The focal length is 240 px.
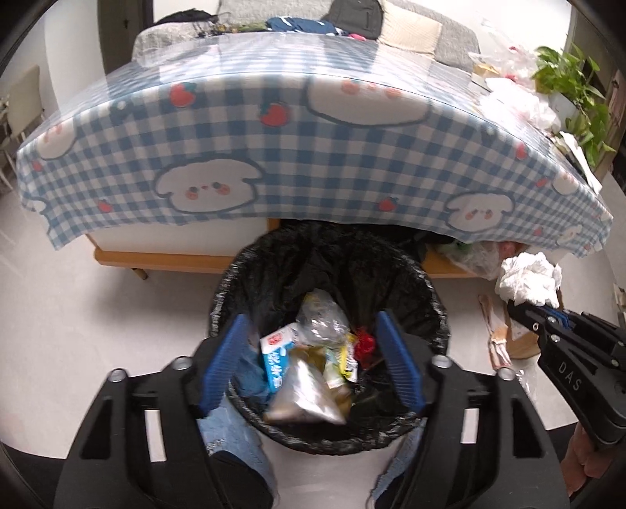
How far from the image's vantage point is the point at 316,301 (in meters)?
0.41

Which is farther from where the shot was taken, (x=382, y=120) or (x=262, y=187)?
(x=262, y=187)

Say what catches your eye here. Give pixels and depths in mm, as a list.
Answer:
- black-lined bin [235, 282]: 271 mm

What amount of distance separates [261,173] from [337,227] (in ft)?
0.43

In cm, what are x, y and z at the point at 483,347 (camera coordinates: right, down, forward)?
(47.3, 24.6, 50.0)

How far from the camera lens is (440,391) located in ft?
0.20

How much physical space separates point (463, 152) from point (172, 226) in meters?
0.39

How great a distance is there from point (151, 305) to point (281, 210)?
44.9 centimetres

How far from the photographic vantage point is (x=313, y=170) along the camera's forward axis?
21.7cm

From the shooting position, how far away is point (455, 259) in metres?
0.40

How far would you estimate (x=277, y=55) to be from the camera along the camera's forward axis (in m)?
0.19

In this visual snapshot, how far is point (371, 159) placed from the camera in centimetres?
20.6

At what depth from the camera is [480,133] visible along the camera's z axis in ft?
0.54

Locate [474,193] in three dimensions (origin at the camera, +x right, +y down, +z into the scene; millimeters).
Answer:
(194, -75, 231)

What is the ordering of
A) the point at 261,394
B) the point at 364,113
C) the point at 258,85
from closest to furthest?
the point at 258,85 < the point at 364,113 < the point at 261,394

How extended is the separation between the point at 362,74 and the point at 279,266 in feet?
0.85

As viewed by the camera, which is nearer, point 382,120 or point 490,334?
point 382,120

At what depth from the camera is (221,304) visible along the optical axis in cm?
24.8
